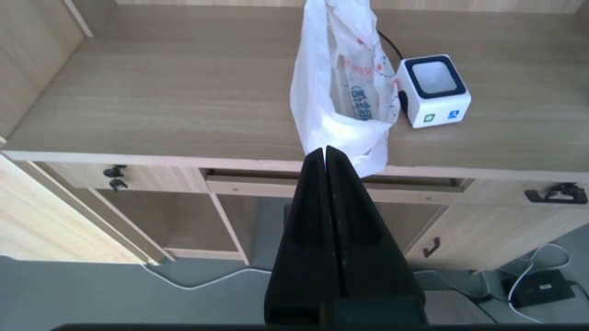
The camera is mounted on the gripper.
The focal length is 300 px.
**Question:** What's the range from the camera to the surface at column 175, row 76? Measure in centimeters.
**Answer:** 60.8

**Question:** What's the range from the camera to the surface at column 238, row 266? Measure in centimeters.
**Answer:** 112.5

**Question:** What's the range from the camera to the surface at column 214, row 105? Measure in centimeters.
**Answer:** 56.3

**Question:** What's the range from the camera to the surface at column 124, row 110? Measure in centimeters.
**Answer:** 55.6

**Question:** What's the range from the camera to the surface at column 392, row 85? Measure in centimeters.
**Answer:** 54.2

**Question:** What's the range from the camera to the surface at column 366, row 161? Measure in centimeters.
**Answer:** 45.3

